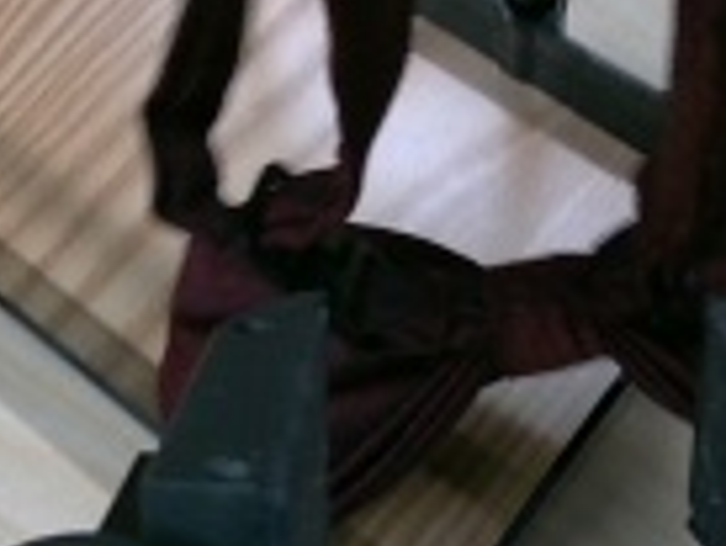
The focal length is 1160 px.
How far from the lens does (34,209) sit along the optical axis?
0.738 ft

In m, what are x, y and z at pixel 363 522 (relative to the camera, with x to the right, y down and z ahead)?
(0.000, 0.044, 0.200)

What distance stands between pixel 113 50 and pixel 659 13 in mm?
112

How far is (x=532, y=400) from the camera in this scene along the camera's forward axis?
0.204m

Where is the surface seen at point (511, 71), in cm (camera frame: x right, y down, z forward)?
(2.9, -3.9, 22.3)

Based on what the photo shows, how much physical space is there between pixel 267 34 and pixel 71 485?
0.316 ft

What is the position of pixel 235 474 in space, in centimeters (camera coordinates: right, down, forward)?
(-0.8, 1.3, 7.3)

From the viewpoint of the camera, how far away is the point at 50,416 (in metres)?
0.217

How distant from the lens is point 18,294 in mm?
219

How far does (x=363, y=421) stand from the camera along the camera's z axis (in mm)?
168

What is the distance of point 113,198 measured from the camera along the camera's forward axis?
0.736 feet

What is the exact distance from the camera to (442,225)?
218 millimetres

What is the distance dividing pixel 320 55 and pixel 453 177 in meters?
0.038

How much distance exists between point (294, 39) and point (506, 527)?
4.17 inches

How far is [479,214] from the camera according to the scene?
21.8cm

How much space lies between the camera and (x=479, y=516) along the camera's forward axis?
0.198 m
